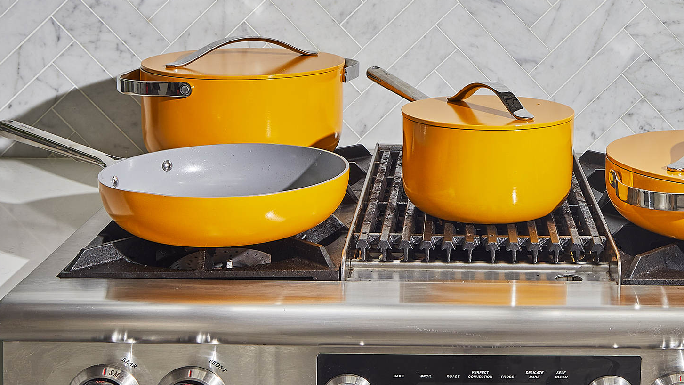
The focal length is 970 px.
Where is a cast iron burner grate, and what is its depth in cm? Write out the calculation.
Position in the image: (219, 261)
Opposite edges: (59, 275), (346, 229)
Size in pixels = √((346 - 59)² + (275 - 229)²) = 291 px
True size ≈ 32.0 cm
Distance = focal length · true size / size in pixels = 970 · 32.0 / 291 = 106.7 cm
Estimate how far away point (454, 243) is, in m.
1.074
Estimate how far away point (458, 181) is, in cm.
106.2
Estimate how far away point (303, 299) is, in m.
0.976
